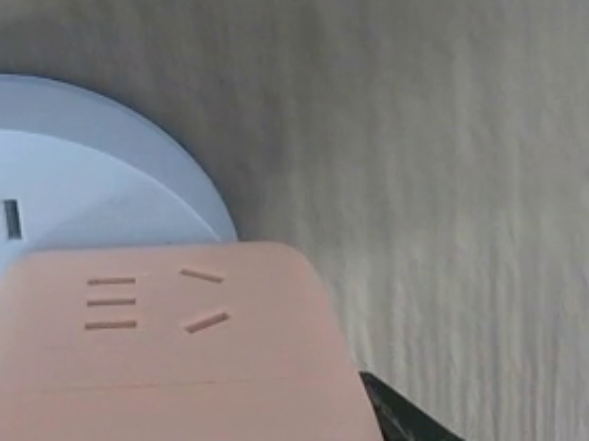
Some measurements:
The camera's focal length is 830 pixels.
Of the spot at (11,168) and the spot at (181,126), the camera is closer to the spot at (11,168).
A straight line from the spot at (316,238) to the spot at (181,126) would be 1.6 inches long.
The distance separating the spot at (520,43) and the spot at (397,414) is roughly 3.6 inches.
